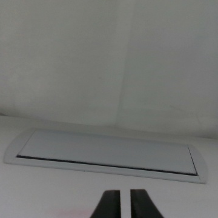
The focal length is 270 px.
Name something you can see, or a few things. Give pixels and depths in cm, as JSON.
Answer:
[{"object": "grey-framed panel", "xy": [108, 157], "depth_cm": 46.9}]

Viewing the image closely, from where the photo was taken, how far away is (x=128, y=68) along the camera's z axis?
0.513 metres

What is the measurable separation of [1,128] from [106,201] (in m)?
0.493

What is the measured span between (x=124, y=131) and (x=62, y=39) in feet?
0.705

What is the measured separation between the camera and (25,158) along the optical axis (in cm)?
44.9

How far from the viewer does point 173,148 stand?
503 millimetres

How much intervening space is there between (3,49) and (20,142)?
0.178 metres

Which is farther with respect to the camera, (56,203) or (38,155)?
(38,155)

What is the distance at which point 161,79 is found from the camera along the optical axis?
516 millimetres

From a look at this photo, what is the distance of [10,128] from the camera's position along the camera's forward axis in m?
0.540

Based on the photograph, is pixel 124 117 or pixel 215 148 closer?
pixel 215 148

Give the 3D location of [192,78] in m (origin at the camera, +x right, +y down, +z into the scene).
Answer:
(0.158, -0.057, 0.509)

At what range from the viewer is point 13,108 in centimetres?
59.2

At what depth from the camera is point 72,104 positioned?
56.7 cm

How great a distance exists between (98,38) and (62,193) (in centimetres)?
27.0

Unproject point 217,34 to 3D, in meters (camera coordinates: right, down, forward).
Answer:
(0.188, -0.129, 0.465)

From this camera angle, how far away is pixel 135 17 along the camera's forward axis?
0.466 meters

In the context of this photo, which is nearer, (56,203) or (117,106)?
(56,203)
